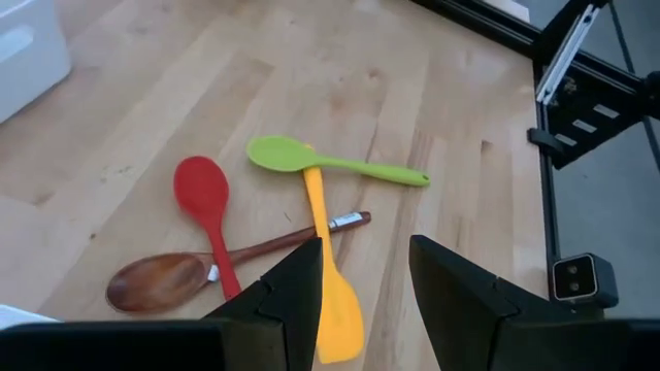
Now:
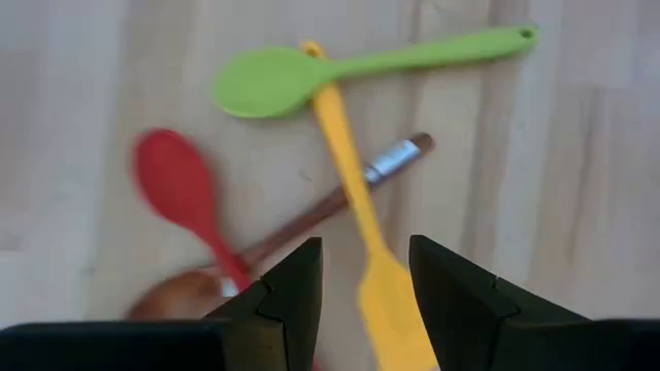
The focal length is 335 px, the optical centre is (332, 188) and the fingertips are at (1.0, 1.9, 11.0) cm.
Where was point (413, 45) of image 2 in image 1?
[367, 164]
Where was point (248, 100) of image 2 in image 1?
[267, 158]
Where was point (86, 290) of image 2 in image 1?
[80, 251]
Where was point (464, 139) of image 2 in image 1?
[388, 222]
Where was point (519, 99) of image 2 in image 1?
[420, 210]
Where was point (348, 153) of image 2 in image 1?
[320, 207]
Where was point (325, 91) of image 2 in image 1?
[314, 170]
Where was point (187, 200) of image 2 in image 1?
[207, 203]
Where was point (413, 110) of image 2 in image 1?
[361, 199]
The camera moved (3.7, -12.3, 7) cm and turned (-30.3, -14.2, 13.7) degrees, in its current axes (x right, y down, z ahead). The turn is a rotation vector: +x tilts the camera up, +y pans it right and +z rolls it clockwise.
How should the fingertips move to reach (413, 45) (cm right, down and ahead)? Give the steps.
Same point in image 1: (367, 164)
Lens distortion: small
Without the rotation = (367, 164) rotated by (30.3, 14.2, -13.7) degrees = (440, -73)
Parallax in y = -73 - 45 = -118 px
Pixels from centre = -73 - 188 = -261 px
Depth = (focal length × move down - pixels from centre × move ahead) / parallax = (335 × (-12.3) - (-261) × 7) / (-118) = (-4120.5 - (-1827)) / (-118) = -2293.5 / (-118) = 19.4 cm
Right of the camera = (x - centre x) × depth / focal length = (413 - 332) × 19.4 / 335 = 4.7 cm
Down from the camera = (y - centre y) × depth / focal length = (45 - 188) × 19.4 / 335 = -8.3 cm
From the fingertips = (right, down, depth) - fingertips = (4.7, -8.3, 19.4) - (1.0, 1.9, 11.0) = (3.7, -10.2, 8.4) cm
Between the fingers? no
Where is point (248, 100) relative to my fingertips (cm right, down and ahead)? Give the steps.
Same point in image 1: (267, 158)
Lens distortion: small
Without the rotation = (267, 158) rotated by (30.3, 14.2, -13.7) degrees = (317, -35)
Parallax in y = -35 - 100 = -135 px
Pixels from centre = -35 - 188 = -223 px
Depth = (focal length × move down - pixels from centre × move ahead) / parallax = (335 × (-12.3) - (-223) × 7) / (-135) = (-4120.5 - (-1561)) / (-135) = -2559.5 / (-135) = 19.0 cm
Right of the camera = (x - centre x) × depth / focal length = (248 - 332) × 19.0 / 335 = -4.8 cm
Down from the camera = (y - centre y) × depth / focal length = (100 - 188) × 19.0 / 335 = -5.0 cm
From the fingertips = (right, down, depth) - fingertips = (-4.8, -5.0, 19.0) - (1.0, 1.9, 11.0) = (-5.8, -6.9, 8.0) cm
Between the fingers? no
